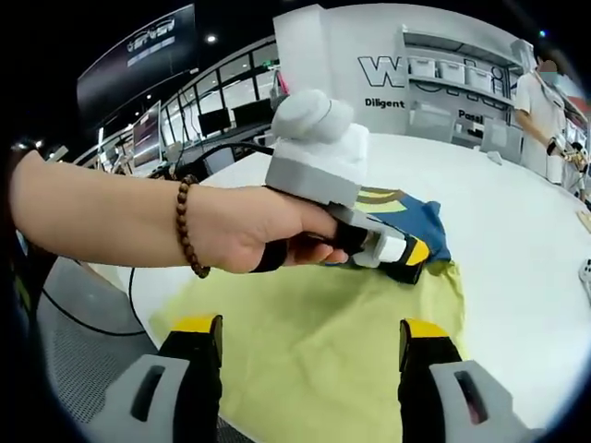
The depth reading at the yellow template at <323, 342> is 166 mm.
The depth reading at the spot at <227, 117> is 2616 mm.
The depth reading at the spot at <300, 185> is 120 mm.
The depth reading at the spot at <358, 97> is 2118 mm.
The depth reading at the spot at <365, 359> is 145 mm.
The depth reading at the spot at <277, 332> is 181 mm.
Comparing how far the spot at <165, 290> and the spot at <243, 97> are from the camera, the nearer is the spot at <165, 290>.
